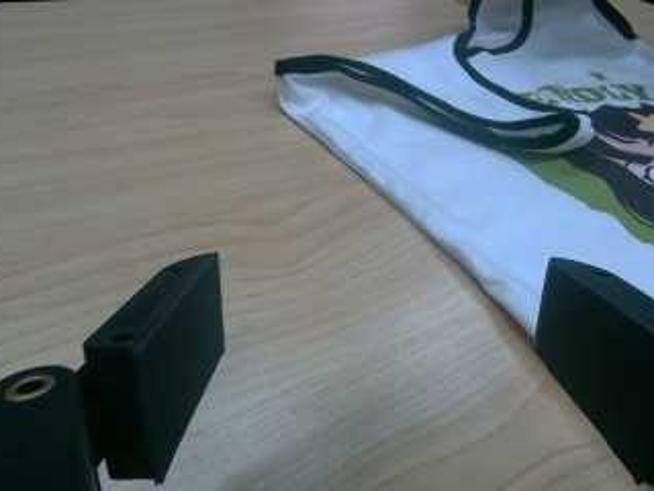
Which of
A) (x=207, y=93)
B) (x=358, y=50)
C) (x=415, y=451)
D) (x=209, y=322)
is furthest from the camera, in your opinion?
(x=358, y=50)

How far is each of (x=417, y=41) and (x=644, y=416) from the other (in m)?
0.368

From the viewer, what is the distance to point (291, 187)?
0.209 m

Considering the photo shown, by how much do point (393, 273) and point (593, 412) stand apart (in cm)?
9.6

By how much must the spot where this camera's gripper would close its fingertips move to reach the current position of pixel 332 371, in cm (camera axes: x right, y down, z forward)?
(-1.1, 3.2, 2.5)

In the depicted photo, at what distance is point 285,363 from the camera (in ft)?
0.458

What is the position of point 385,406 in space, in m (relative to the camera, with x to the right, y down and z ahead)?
(0.017, 0.048, 0.131)

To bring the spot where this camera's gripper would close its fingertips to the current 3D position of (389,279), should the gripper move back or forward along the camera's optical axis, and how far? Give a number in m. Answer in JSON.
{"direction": "forward", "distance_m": 0.055}

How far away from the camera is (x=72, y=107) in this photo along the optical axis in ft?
0.830

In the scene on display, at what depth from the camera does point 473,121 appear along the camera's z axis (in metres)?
0.246

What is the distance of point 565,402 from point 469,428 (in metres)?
0.034

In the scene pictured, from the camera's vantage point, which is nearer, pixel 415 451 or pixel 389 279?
pixel 415 451

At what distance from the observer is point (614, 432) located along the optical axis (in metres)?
0.074

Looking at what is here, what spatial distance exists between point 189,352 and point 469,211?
0.149 metres

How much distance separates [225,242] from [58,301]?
0.061 metres

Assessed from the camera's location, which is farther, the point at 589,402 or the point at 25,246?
the point at 25,246

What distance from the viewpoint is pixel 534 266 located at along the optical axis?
173 millimetres

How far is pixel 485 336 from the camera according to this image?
0.496 feet

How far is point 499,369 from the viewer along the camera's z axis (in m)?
0.142

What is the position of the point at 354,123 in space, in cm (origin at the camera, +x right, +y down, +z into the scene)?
(1.6, -6.9, 25.0)

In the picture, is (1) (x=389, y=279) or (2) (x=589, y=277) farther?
(1) (x=389, y=279)

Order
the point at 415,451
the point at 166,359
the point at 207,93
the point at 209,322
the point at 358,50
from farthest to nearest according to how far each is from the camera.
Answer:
the point at 358,50, the point at 207,93, the point at 415,451, the point at 209,322, the point at 166,359

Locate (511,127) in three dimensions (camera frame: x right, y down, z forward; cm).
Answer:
(9.9, -6.3, 23.5)

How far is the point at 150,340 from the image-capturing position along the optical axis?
67 mm

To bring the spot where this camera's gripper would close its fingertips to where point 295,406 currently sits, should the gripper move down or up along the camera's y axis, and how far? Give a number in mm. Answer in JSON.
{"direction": "down", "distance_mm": 39}

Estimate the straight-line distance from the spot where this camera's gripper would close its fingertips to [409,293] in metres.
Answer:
0.055

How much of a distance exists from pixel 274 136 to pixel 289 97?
0.114ft
